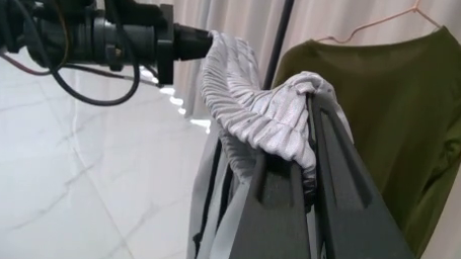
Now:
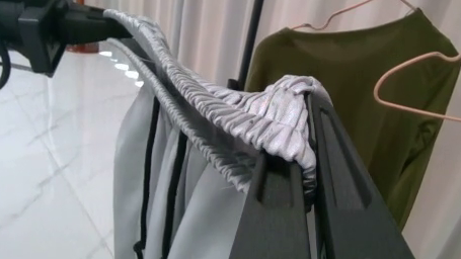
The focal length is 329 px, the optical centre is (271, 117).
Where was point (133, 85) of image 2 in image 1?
[157, 91]
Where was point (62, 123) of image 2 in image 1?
[88, 126]
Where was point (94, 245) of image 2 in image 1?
[115, 244]
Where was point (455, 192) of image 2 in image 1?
out of view
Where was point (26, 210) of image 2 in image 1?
[53, 207]
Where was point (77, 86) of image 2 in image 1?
[104, 91]
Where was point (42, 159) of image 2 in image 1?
[68, 159]
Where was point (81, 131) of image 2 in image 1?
[106, 134]
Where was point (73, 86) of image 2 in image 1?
[100, 91]
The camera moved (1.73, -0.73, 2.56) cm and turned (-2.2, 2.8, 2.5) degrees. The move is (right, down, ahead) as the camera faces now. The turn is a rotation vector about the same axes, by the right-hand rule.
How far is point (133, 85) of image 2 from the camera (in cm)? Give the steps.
Same point in image 1: (157, 91)
Lens distortion: small
Without the rotation = (157, 91) rotated by (2.2, -2.8, -2.5) degrees = (137, 83)
Parallax in x = 137 − 133 = 4 px, too small to triangulate
Depth by eye ≈ 225.7 cm
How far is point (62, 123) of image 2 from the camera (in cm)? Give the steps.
Same point in image 1: (88, 126)
Lens distortion: small
Without the rotation = (88, 126) rotated by (2.2, -2.8, -2.5) degrees = (67, 122)
Parallax in x = 67 − 62 = 5 px, too small to triangulate
Depth by eye ≈ 176.4 cm
